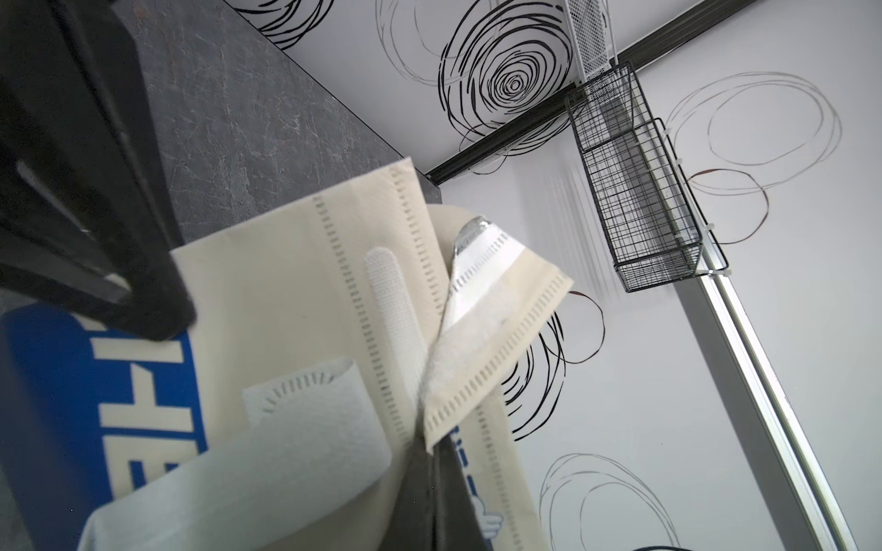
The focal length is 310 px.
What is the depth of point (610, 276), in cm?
55.3
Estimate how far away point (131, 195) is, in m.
0.08
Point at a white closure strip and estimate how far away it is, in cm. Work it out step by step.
Pixel: (491, 253)
Opposite edges: (453, 262), (486, 292)
Size in the image = √((486 - 453)² + (292 - 262)²) = 45 px
Physical size ≈ 1.4 cm
Depth = focal length · physical size / size in the image = 310 · 1.4 / 45 = 9.6 cm
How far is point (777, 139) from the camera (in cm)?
46.3
